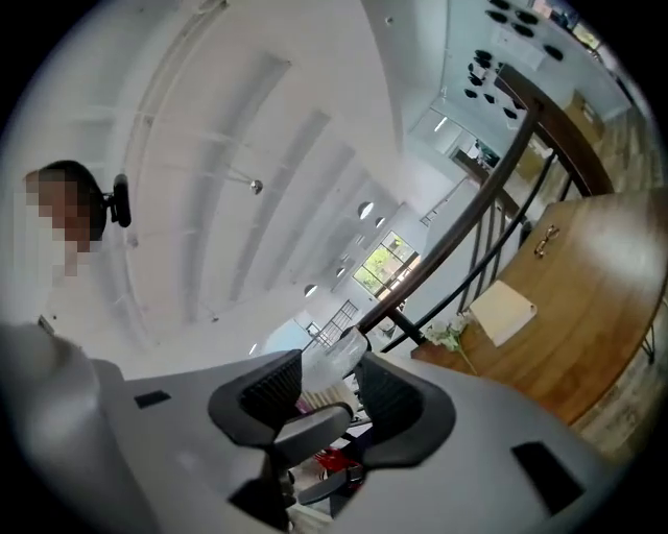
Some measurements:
Taking pixel (278, 144) as the reference, pixel (213, 255) is farther away by 55 cm.
In camera coordinates, pixel (453, 189) has a depth of 237 cm.
The depth at pixel (321, 178) is 360 cm.
Measured from the camera, pixel (241, 295) sits behind pixel (228, 196) by 214 cm.
